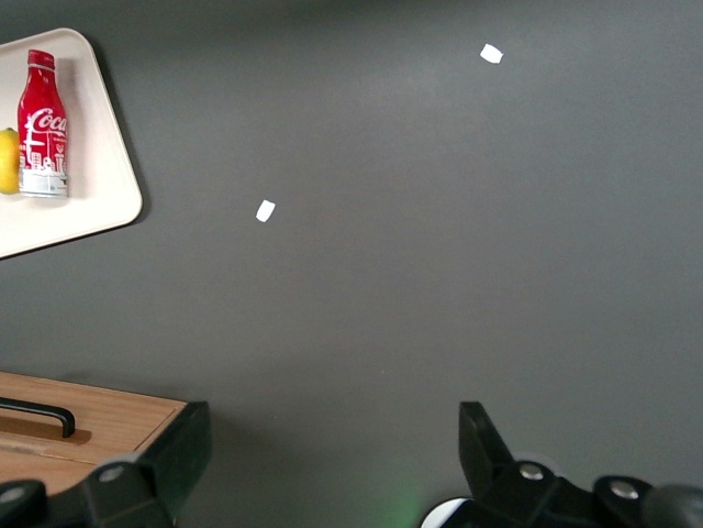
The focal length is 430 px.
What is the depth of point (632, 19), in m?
0.56
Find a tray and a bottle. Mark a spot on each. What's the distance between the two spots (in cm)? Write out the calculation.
Tray: at (103, 200), depth ≈ 59.7 cm
Bottle: at (42, 121), depth ≈ 54.3 cm
Offset across the image ≈ 10.6 cm
Depth offset = 59.7 - 54.3 = 5.4 cm
Straight-line distance = √(offset across the image² + depth offset²) = √(10.6² + 5.4²) = 11.9 cm
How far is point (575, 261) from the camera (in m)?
0.60
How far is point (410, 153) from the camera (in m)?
0.59
